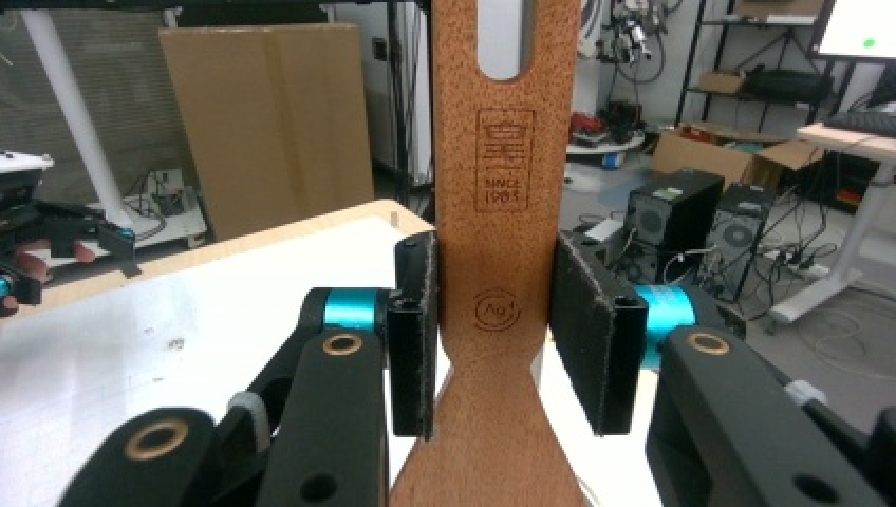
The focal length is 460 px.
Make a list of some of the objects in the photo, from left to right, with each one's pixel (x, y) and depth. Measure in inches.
1. white desk: [197, 326], 21.3 in
2. large cardboard box: [275, 119], 75.1 in
3. black computer tower: [668, 216], 61.8 in
4. open cardboard box: [702, 144], 93.1 in
5. black computer tower: [734, 237], 60.8 in
6. white desk: [842, 275], 62.0 in

